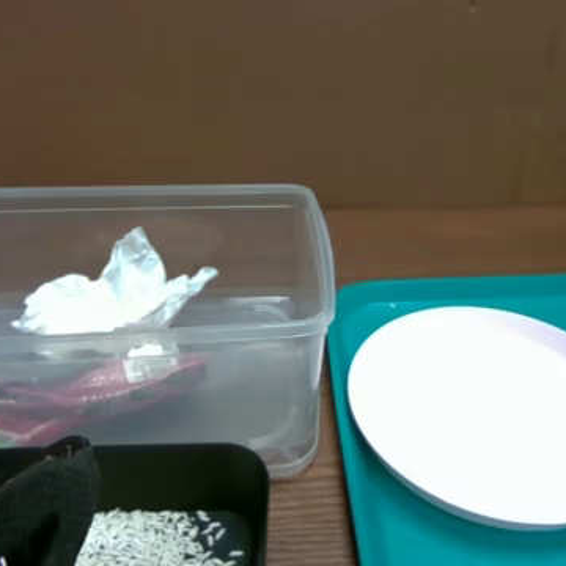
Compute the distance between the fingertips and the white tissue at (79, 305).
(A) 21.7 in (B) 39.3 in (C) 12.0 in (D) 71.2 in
(C) 12.0 in
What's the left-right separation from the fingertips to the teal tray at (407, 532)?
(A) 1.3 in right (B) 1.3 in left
(A) 1.3 in right
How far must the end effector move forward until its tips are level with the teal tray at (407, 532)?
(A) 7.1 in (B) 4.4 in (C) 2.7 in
(B) 4.4 in
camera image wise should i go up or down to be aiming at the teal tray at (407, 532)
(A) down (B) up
(A) down
